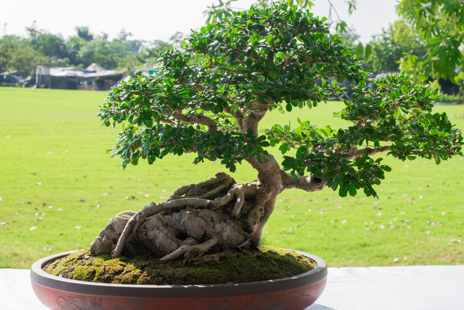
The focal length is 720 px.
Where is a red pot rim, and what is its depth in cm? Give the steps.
Location: (177, 289)
Endpoints: (36, 283), (326, 276)
Size in pixels = sqrt((326 - 36)^2 + (283 - 276)^2) = 290 px
Physical size: about 40.9 cm
Distance from the camera = focal length * physical size / size in pixels = 720 * 40.9 / 290 = 101.5 cm
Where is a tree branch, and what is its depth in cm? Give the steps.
Location: (361, 151)
Endpoints: (333, 152), (389, 147)
Size in pixels = sqrt((389 - 333)^2 + (152 - 147)^2) = 56 px
Physical size: about 9.1 cm
Distance from the camera = focal length * physical size / size in pixels = 720 * 9.1 / 56 = 117.0 cm
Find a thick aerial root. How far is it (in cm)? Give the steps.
Location: (193, 201)
Endpoints: (111, 252), (255, 184)
Size in pixels = sqrt((255 - 111)^2 + (252 - 184)^2) = 159 px
Physical size: about 26.3 cm
Distance from the camera = focal length * physical size / size in pixels = 720 * 26.3 / 159 = 119.1 cm
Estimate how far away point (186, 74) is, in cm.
111.6
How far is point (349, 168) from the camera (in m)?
1.046
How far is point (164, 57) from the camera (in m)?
1.150
